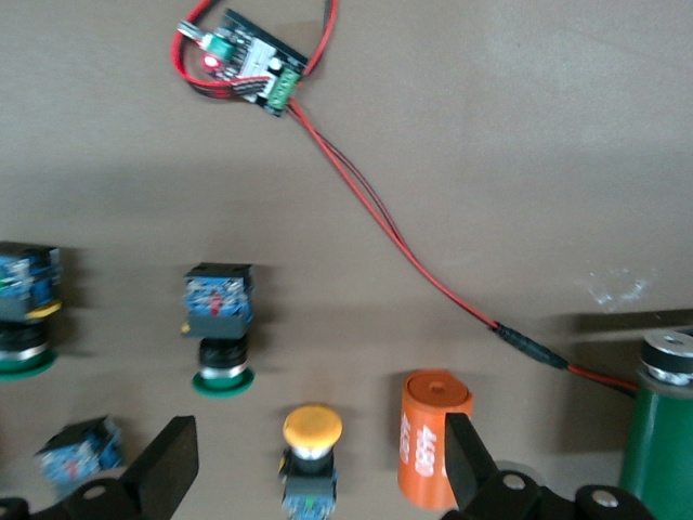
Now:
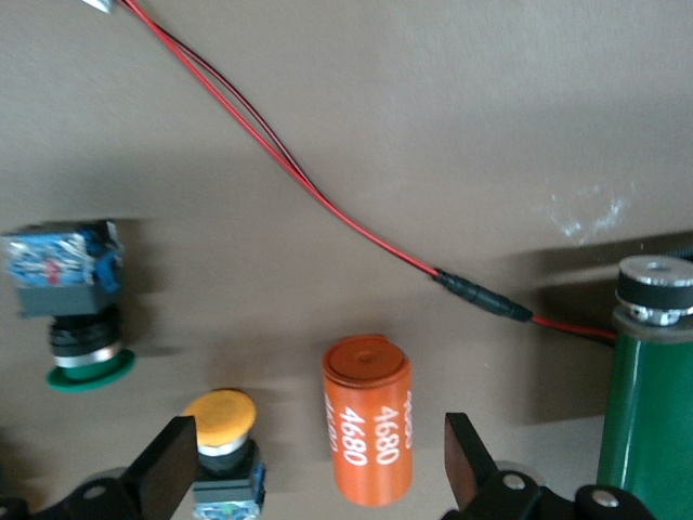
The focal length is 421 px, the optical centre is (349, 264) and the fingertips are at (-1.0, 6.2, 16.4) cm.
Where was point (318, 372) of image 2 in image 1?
[396, 396]
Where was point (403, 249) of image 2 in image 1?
[471, 305]
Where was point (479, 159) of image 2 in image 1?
[537, 242]
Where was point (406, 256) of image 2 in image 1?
[473, 310]
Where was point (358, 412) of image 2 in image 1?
[432, 432]
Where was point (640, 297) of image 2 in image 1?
[658, 361]
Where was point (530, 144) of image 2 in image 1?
[577, 233]
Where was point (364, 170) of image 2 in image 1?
[449, 243]
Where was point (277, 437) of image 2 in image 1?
[351, 447]
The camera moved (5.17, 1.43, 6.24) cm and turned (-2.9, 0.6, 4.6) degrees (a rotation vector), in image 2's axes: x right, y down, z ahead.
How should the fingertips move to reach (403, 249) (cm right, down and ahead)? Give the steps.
In image 1: (471, 305)
Lens distortion: small
With the camera's turn undone = (471, 305) rotated by (2.9, -0.6, -4.6) degrees = (468, 274)
Parallax in x = 468 − 403 = 65 px
Pixels from centre = 468 − 349 = 119 px
Depth = (focal length × move right − pixels from centre × move ahead) ÷ parallax = (421 × 5.17 − 119 × 6.24) ÷ 65 = (2176.57 − 742.56) ÷ 65 = 1434.01 ÷ 65 = 22.1 cm
Right of the camera = (x − centre x) × depth ÷ focal length = (403 − 349) × 22.1 ÷ 421 = 2.8 cm
Down from the camera = (y − centre y) × depth ÷ focal length = (249 − 264) × 22.1 ÷ 421 = -0.8 cm
Offset = (right, down, depth) − fingertips = (2.8, -0.8, 22.1) − (-1.0, 6.2, 16.4) = (3.8, -7.0, 5.7) cm
Is that point where the fingertips would close? no
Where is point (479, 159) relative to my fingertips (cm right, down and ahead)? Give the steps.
In image 1: (537, 242)
Lens distortion: small
With the camera's turn undone = (537, 242) rotated by (2.9, -0.6, -4.6) degrees = (529, 206)
Parallax in x = 529 − 479 = 50 px
Pixels from centre = 529 − 349 = 180 px
Depth = (focal length × move right − pixels from centre × move ahead) ÷ parallax = (421 × 5.17 − 180 × 6.24) ÷ 50 = (2176.57 − 1123.2) ÷ 50 = 1053.37 ÷ 50 = 21.1 cm
Right of the camera = (x − centre x) × depth ÷ focal length = (479 − 349) × 21.1 ÷ 421 = 6.5 cm
Down from the camera = (y − centre y) × depth ÷ focal length = (159 − 264) × 21.1 ÷ 421 = -5.3 cm
Offset = (right, down, depth) − fingertips = (6.5, -5.3, 21.1) − (-1.0, 6.2, 16.4) = (7.5, -11.5, 4.7) cm
Is that point where the fingertips would close? no
